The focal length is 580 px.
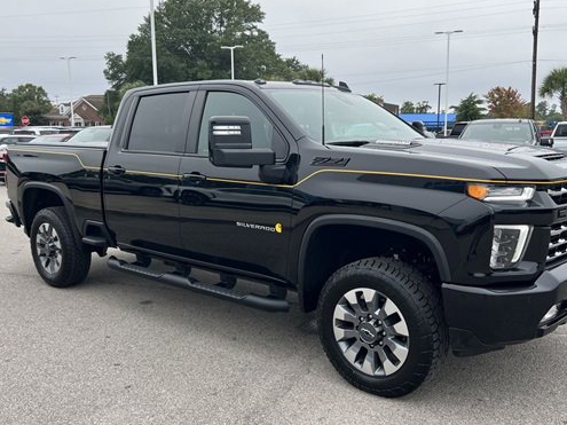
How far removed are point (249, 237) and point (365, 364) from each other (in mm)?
1185

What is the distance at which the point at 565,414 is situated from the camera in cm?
314

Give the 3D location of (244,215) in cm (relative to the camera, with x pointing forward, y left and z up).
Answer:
(396, 26, -2)

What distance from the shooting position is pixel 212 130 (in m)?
3.56

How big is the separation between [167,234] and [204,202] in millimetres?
572

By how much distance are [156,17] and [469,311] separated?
63981mm

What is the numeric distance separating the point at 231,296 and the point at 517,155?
210 cm

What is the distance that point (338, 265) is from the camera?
3856 millimetres

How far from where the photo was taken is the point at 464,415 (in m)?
3.18

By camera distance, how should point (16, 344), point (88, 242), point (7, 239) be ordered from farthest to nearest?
1. point (7, 239)
2. point (88, 242)
3. point (16, 344)

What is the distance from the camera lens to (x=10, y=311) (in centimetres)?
522

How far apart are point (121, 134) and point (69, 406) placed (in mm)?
2485

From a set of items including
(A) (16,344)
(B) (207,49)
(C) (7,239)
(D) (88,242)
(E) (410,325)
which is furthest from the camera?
(B) (207,49)

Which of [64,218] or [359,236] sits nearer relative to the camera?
[359,236]

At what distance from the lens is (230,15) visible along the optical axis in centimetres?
6314

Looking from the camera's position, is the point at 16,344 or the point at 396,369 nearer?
the point at 396,369

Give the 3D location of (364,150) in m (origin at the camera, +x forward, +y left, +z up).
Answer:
(3.47, -0.49, 0.37)

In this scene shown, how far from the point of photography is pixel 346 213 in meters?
3.40

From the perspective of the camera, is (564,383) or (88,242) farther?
(88,242)

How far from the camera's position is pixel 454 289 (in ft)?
9.88

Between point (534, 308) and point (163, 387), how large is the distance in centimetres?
225

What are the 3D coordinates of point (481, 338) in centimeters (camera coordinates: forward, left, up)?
(301, -106, -67)

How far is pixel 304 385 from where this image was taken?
142 inches
